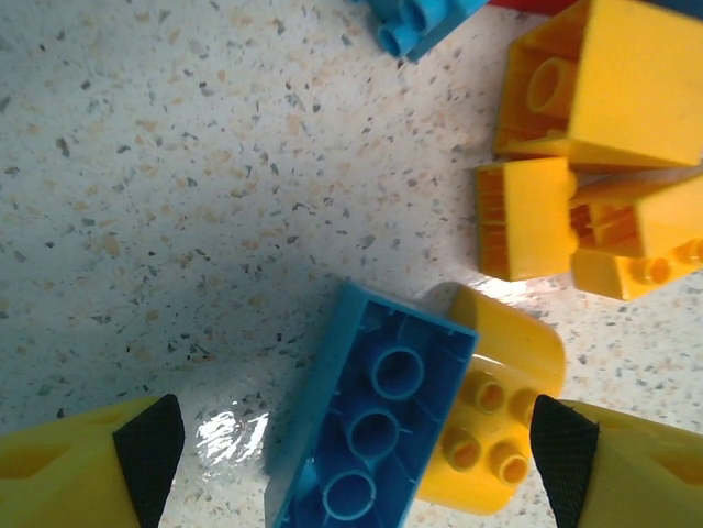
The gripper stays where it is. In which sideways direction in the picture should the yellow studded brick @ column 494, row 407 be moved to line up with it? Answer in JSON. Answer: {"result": "left"}
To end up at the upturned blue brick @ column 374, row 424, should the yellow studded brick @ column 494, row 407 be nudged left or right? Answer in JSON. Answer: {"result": "left"}
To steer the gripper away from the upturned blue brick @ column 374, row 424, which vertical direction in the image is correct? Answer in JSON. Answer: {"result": "up"}
